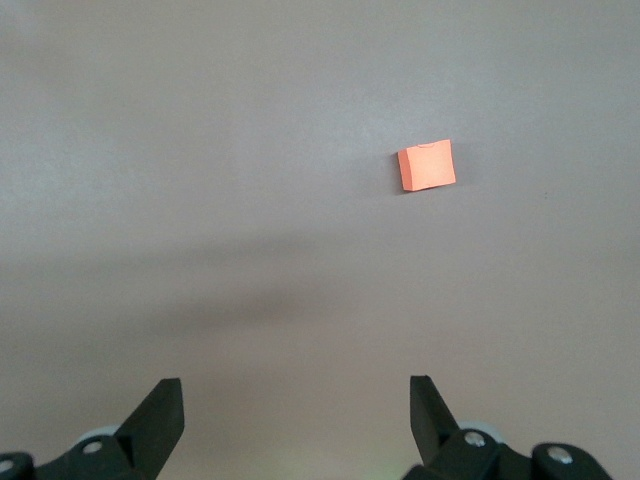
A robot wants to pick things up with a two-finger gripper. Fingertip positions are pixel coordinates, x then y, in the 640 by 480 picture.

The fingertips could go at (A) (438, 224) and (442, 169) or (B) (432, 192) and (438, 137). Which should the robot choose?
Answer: B

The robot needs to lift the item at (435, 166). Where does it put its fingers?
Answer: [[423, 138], [435, 192]]

